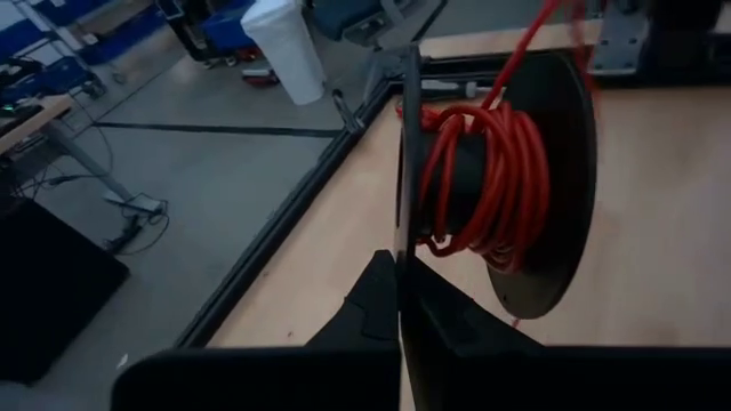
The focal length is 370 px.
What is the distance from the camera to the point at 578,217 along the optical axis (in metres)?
0.089

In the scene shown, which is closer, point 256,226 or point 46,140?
point 256,226

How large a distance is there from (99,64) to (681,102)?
6073mm

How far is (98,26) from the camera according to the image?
15.301 feet

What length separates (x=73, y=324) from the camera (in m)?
1.712

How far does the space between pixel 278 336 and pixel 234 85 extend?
3.376m

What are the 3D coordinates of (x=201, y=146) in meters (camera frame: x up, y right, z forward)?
(0.451, -1.209, 2.676)

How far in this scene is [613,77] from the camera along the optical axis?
42.5cm

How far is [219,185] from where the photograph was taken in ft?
7.268

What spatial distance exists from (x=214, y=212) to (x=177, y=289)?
0.481 meters

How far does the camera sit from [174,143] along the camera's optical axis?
114.41 inches

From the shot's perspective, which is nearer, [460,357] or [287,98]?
[460,357]

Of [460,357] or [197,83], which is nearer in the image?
[460,357]

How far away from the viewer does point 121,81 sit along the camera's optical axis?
459.5 centimetres

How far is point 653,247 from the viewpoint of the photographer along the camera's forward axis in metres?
0.297

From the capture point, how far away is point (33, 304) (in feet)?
5.168

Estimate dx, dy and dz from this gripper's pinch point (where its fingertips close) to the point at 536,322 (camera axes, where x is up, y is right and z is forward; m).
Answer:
(-0.071, 0.123, 0.182)

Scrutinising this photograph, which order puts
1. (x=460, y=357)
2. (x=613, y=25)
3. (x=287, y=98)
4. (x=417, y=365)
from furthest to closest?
(x=287, y=98) > (x=613, y=25) > (x=417, y=365) > (x=460, y=357)

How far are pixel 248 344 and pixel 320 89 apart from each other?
2.379 meters

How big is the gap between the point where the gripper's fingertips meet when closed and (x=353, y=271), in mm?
287

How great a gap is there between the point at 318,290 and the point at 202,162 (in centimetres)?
239.6

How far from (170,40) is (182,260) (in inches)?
168.52

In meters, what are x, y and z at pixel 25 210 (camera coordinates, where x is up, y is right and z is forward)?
(-0.008, -1.429, 1.527)

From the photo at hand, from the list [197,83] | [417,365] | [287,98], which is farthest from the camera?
[197,83]

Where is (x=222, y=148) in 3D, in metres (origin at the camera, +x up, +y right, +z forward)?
(0.413, -1.007, 2.548)

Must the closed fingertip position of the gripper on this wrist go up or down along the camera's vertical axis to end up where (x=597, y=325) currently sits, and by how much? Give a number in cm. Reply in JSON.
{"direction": "down", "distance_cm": 6.8}

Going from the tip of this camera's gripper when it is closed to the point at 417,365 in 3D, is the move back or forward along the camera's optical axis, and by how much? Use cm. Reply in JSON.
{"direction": "back", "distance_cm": 2.5}
